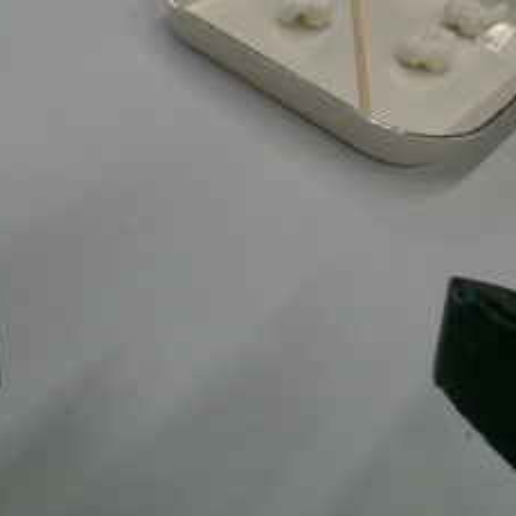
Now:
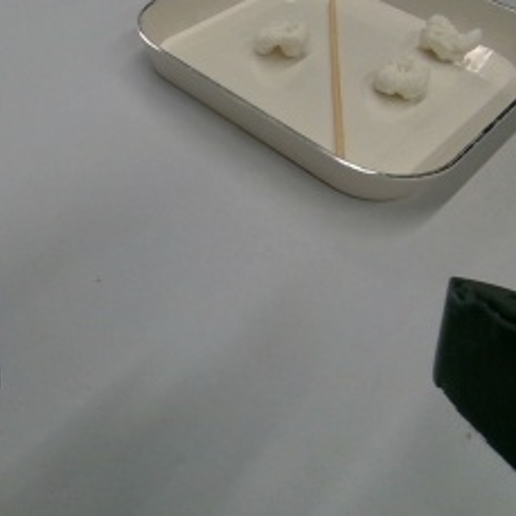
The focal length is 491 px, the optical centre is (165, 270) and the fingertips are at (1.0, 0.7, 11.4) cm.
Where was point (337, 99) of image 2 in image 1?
[362, 67]
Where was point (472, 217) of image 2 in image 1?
[500, 185]
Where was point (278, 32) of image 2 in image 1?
[302, 1]
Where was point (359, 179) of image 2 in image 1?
[388, 139]
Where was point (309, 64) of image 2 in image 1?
[333, 34]
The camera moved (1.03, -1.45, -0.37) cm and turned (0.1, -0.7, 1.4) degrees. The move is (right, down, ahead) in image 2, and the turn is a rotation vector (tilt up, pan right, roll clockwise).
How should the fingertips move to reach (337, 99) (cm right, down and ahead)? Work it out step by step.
In image 1: (362, 67)
Lens distortion: small
Corrected for the turn = (362, 67) rotated by (-0.1, 0.7, -1.4) degrees = (364, 62)
Disparity in y = 62 − 99 = -37 px
Pixels from centre = 62 − 270 = -208 px
Depth = (focal length × move down − pixels from centre × move ahead) / disparity = (491 × (-1.45) − (-208) × (-0.37)) / (-37) = (-711.95 − 76.96) / (-37) = -788.91 / (-37) = 21.3 cm
Right of the camera ≈ 7.6 cm
Down from the camera ≈ -7.5 cm
Offset = (right, down, depth) − fingertips = (7.6, -7.5, 21.3) − (1.0, 0.7, 11.4) = (6.6, -8.2, 9.9) cm
If I closed now, would that point be between the fingertips? no
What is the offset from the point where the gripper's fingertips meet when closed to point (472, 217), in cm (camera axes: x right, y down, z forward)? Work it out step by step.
In image 1: (500, 185)
Lens distortion: small
Corrected for the turn = (500, 185) rotated by (-0.1, 0.7, -1.4) degrees = (507, 177)
Disparity in y = 177 − 217 = -40 px
Pixels from centre = 177 − 270 = -93 px
Depth = (focal length × move down − pixels from centre × move ahead) / disparity = (491 × (-1.45) − (-93) × (-0.37)) / (-40) = (-711.95 − 34.41) / (-40) = -746.36 / (-40) = 18.7 cm
Right of the camera = (x − centre x) × depth / focal length = (472 − 165) × 18.7 / 491 = 11.7 cm
Down from the camera = (y − centre y) × depth / focal length = (217 − 270) × 18.7 / 491 = -2.0 cm
Offset = (right, down, depth) − fingertips = (11.7, -2.0, 18.7) − (1.0, 0.7, 11.4) = (10.7, -2.7, 7.3) cm
If I closed now, would that point be between the fingertips? no
